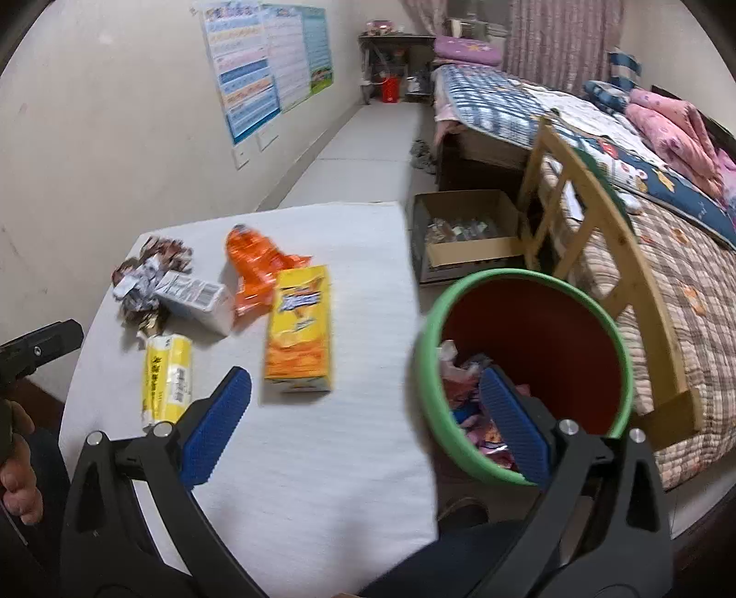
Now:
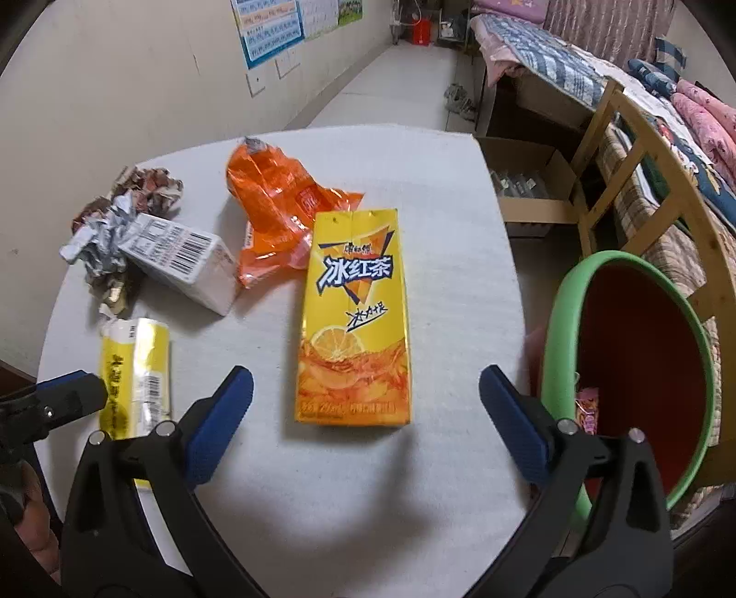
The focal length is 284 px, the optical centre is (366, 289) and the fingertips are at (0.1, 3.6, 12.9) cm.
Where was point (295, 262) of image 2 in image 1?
[269, 301]
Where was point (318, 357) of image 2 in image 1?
[277, 345]
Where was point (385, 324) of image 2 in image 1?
[314, 327]
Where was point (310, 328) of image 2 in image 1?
[274, 332]
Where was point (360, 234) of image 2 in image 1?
[304, 281]
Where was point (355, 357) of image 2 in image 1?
[297, 344]
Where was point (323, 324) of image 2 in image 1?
[281, 329]
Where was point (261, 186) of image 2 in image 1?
[247, 255]
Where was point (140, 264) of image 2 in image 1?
[169, 303]
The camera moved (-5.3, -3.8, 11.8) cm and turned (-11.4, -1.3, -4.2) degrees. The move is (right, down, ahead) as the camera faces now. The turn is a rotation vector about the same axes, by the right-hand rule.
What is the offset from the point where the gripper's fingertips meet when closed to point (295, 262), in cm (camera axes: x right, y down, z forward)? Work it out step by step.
Same point in image 1: (269, 301)
Lens distortion: too large to triangulate
Estimated depth ~ 19.1 cm
Right of the camera = (x - centre x) * depth / focal length = (295 - 366) * 19.1 / 284 = -4.8 cm
Down from the camera = (y - centre y) * depth / focal length = (262 - 289) * 19.1 / 284 = -1.8 cm
Offset = (right, down, depth) - fingertips = (-4.8, -1.8, 19.1) - (0.1, 3.6, 12.9) = (-4.9, -5.4, 6.2) cm
If I closed now, would that point be between the fingertips? no
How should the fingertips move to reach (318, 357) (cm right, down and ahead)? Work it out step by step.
Same point in image 1: (277, 345)
Lens distortion: small
Corrected for the turn = (277, 345) rotated by (11.4, 1.3, 4.2) degrees = (284, 281)
Shift in y = 281 - 357 = -76 px
Pixels from centre = 281 - 289 = -8 px
Depth = (focal length * move down - pixels from centre * move ahead) / shift = (284 * (-3.8) - (-8) * 11.8) / (-76) = (-1079.2 - (-94.4)) / (-76) = -984.8 / (-76) = 13.0 cm
Right of the camera = (x - centre x) * depth / focal length = (318 - 366) * 13.0 / 284 = -2.2 cm
Down from the camera = (y - centre y) * depth / focal length = (357 - 289) * 13.0 / 284 = 3.1 cm
Offset = (right, down, depth) - fingertips = (-2.2, 3.1, 13.0) - (0.1, 3.6, 12.9) = (-2.3, -0.5, 0.1) cm
If I closed now, would that point be between the fingertips? maybe
